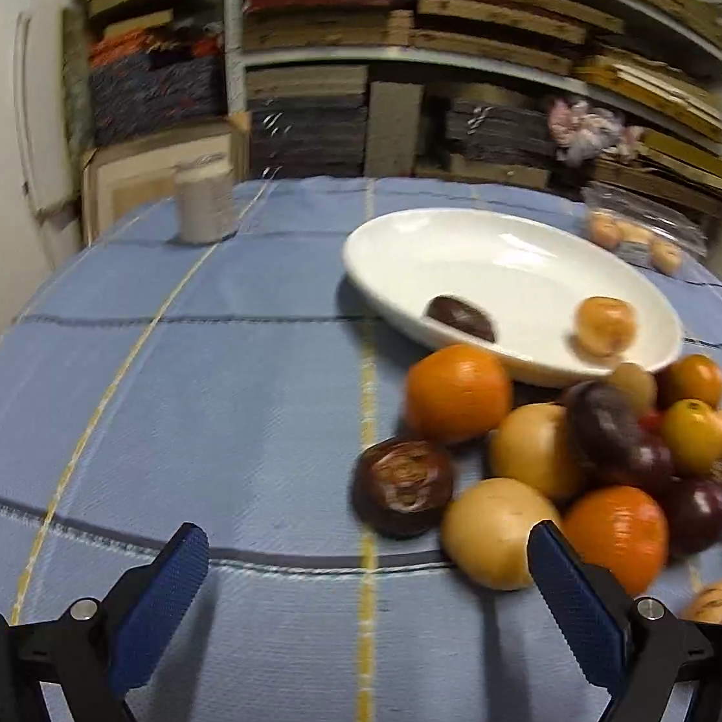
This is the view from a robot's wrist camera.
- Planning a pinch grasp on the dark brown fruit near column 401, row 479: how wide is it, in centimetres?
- 3.9 centimetres
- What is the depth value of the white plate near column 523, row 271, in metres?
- 0.321 metres
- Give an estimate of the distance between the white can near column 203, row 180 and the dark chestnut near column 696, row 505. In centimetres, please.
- 44.4 centimetres
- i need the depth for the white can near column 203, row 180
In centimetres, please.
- 31.4 centimetres
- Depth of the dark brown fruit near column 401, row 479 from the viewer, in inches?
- 5.9 inches
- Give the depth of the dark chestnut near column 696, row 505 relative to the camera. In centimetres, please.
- 12.7 centimetres
